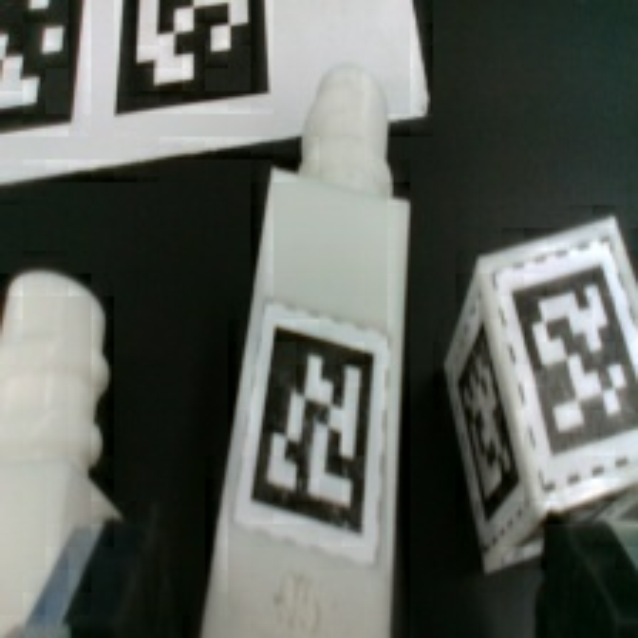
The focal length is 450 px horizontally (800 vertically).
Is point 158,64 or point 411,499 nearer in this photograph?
point 411,499

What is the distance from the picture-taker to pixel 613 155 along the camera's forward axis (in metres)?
0.138

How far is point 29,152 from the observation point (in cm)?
13.7

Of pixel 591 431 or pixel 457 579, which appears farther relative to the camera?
pixel 457 579

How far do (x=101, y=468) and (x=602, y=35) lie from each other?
0.560 feet

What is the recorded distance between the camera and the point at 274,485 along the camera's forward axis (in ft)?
0.263

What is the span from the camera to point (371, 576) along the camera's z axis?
7.6 centimetres

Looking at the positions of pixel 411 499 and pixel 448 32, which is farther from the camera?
pixel 448 32

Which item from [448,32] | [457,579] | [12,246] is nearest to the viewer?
[457,579]

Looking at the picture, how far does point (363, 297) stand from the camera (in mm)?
91

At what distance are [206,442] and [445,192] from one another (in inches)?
3.11

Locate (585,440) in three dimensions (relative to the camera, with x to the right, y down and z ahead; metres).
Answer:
(0.048, 0.013, 0.083)

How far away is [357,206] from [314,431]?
0.098 feet

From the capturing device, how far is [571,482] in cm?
8.1

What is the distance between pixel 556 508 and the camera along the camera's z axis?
0.080 metres

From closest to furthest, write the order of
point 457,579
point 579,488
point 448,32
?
point 579,488 < point 457,579 < point 448,32

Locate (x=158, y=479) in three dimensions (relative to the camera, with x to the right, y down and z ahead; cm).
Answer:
(-4.1, 2.3, 11.1)

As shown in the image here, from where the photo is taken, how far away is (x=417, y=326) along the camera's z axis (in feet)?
0.402

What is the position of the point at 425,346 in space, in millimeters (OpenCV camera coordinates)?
(27, 5, 121)

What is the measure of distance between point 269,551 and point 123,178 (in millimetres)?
89

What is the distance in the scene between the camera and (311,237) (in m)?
0.094

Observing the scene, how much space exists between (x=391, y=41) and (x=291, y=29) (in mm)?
33

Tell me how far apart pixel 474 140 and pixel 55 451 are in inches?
4.71
